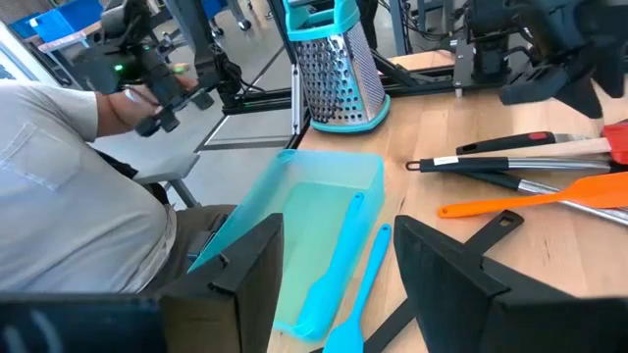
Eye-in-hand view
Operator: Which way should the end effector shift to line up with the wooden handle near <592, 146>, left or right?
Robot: Right.
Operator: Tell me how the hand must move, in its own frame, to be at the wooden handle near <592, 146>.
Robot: Right: 332 mm; down: 48 mm; forward: 279 mm.
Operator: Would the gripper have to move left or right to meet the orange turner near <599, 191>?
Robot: Right.
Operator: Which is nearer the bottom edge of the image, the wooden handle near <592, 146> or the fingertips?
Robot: The fingertips.
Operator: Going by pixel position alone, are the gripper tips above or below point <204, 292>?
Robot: Above.
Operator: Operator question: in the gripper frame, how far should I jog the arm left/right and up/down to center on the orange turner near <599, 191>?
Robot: Right: 305 mm; down: 84 mm.
